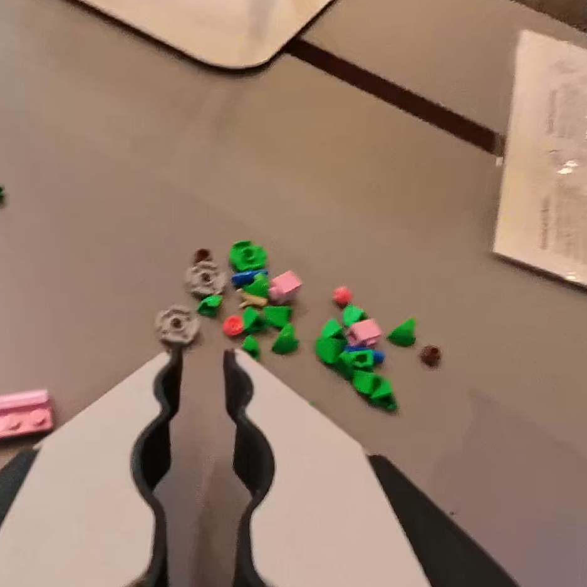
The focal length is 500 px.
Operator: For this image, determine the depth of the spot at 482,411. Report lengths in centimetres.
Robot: The camera is 20.9 centimetres from the spot at 482,411.
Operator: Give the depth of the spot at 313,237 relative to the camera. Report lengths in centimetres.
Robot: The camera is 24.4 centimetres from the spot at 313,237.
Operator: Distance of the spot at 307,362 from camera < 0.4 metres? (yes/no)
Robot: yes
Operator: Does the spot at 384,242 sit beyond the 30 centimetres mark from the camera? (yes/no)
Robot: no
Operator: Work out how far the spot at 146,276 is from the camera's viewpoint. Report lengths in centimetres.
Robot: It's roughly 20.4 centimetres from the lens.
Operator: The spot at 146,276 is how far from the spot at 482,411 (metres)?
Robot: approx 0.144 metres
